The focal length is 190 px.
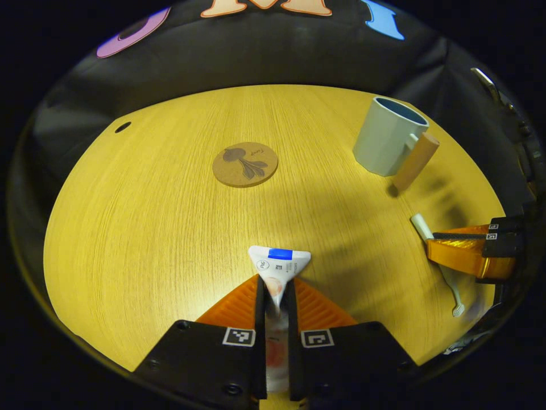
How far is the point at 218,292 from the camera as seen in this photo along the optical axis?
0.141 metres

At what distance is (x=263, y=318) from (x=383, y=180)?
0.771 ft

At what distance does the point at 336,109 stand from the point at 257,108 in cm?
17.4

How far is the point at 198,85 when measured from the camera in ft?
1.286

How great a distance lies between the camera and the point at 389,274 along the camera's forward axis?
14.6 cm

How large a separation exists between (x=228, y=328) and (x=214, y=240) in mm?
112

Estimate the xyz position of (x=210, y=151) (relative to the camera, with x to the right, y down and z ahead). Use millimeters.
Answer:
(-92, -88, 244)

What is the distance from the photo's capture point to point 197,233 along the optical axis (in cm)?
17.3

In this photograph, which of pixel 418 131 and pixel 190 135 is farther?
pixel 190 135

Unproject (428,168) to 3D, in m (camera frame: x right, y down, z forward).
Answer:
(0.290, -0.081, 0.241)

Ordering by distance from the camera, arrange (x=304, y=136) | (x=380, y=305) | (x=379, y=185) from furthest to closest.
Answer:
(x=304, y=136) > (x=379, y=185) > (x=380, y=305)

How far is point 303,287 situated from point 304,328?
0.049 m

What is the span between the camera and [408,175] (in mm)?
151

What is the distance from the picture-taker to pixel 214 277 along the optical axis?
148mm

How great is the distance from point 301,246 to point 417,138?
0.181 m

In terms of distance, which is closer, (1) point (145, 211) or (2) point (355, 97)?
(1) point (145, 211)

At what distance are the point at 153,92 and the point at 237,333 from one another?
643 millimetres

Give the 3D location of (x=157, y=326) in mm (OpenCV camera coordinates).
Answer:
(-117, 134, 112)

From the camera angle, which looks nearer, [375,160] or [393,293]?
[393,293]

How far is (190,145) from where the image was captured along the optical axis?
0.256m

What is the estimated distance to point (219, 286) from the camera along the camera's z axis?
14.4 centimetres

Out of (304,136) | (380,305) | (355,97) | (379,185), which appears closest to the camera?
(380,305)

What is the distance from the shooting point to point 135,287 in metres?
0.133
